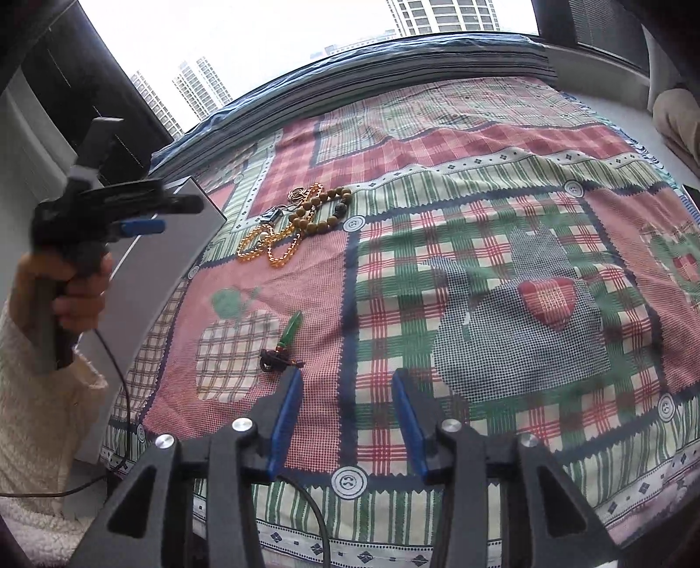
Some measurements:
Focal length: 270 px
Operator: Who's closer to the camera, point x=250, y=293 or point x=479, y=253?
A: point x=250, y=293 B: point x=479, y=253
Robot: B: point x=479, y=253
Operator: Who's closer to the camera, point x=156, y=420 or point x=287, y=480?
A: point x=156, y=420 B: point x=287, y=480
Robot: B: point x=287, y=480
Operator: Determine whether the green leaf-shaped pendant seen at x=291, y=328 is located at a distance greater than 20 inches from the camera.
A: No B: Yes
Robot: A: No
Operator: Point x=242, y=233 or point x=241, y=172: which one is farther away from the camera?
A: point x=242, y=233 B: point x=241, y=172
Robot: B: point x=241, y=172
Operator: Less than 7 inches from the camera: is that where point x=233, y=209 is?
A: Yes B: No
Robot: B: No
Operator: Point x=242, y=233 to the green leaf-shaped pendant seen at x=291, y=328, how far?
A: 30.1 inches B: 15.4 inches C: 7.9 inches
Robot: C: 7.9 inches
